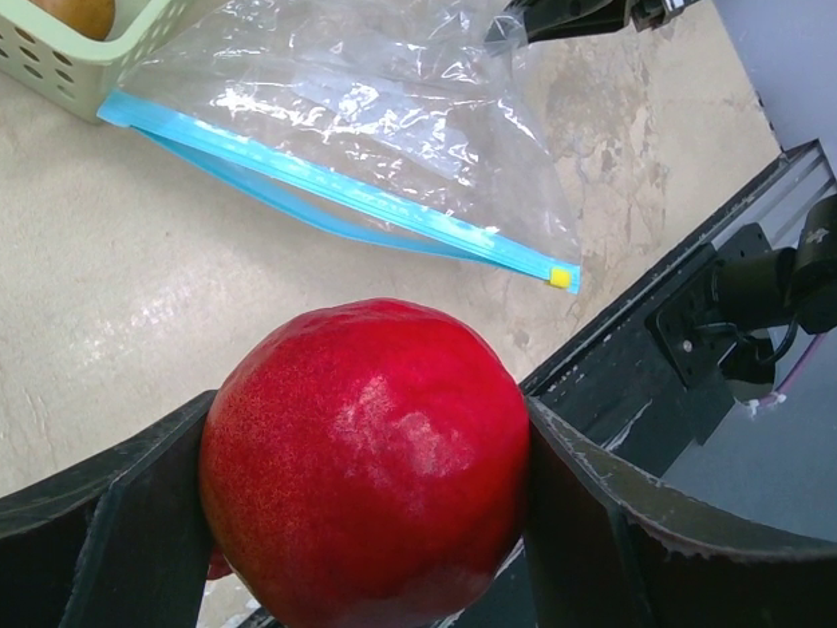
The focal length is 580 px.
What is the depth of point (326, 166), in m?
0.287
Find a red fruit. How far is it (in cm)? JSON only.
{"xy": [364, 439], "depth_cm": 10.1}
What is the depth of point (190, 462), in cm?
11.3
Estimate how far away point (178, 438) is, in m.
0.108
